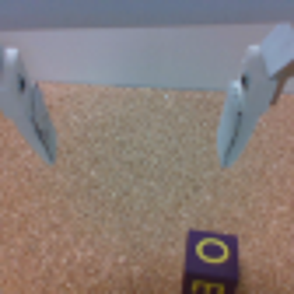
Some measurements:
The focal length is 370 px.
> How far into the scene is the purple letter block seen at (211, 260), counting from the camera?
Approximately 9.7 inches.
